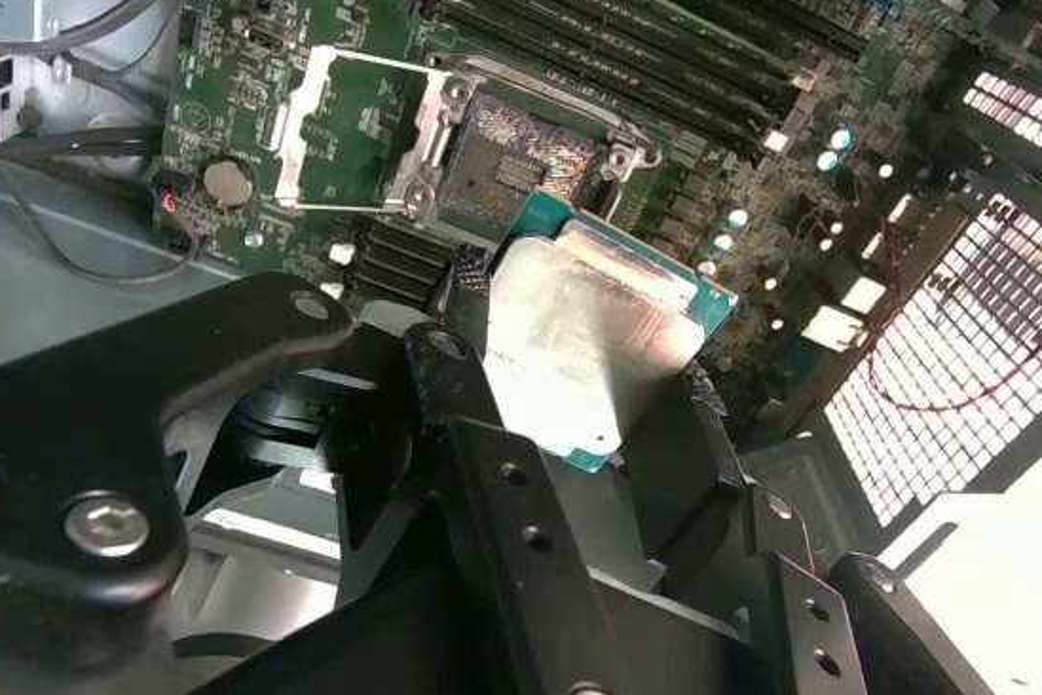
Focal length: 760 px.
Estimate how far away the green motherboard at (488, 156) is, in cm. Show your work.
Actual span ≈ 31.4 cm
Opposite edges: (164, 156), (917, 156)
Span in pixels = 917 - 164 = 753 px
Distance from the camera = focal length × actual span / span in pixels = 760 × 31.4 / 753 = 31.7 cm
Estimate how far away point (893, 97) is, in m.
0.30
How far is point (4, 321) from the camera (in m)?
0.27
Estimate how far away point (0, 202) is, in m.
0.32
